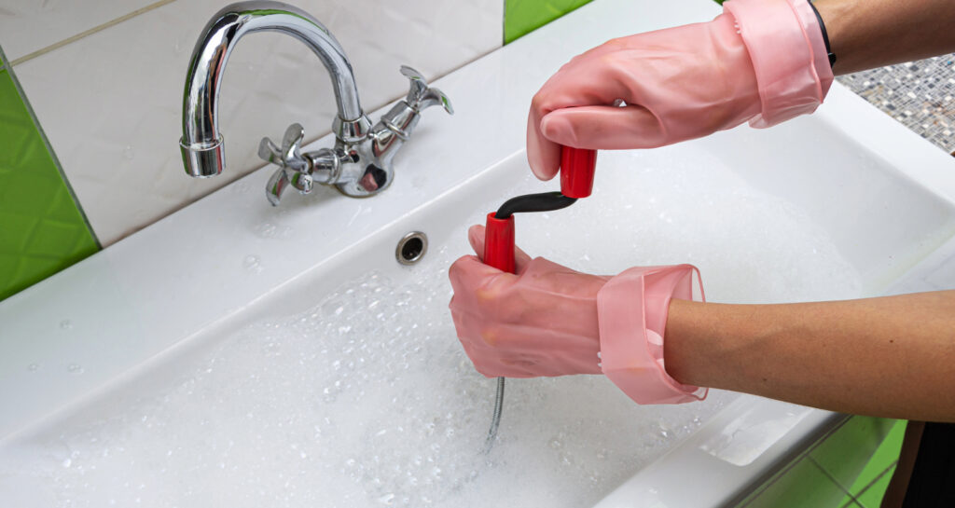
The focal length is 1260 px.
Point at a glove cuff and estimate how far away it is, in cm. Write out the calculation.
Pixel: (643, 331)
Opposite edges: (643, 403), (644, 267)
Size in pixels = √((644 − 643)² + (403 − 267)²) = 136 px
Real size ≈ 10.4 cm
Depth = focal length × real size / size in pixels = 1260 × 10.4 / 136 = 96.4 cm
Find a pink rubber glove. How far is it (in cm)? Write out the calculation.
Pixel: (570, 322)
Opposite edges: (451, 300), (704, 390)
Size in pixels = √((704 − 451)² + (390 − 300)²) = 269 px
Real size ≈ 21.2 cm
Depth = focal length × real size / size in pixels = 1260 × 21.2 / 269 = 99.3 cm
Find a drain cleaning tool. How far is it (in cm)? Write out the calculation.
Pixel: (532, 203)
Opposite edges: (484, 450), (564, 146)
Size in pixels = √((564 − 484)² + (450 − 146)²) = 314 px
Real size ≈ 24.9 cm
Depth = focal length × real size / size in pixels = 1260 × 24.9 / 314 = 99.9 cm
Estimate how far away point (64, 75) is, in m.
1.038
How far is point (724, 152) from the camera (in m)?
1.324
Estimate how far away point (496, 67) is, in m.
1.350
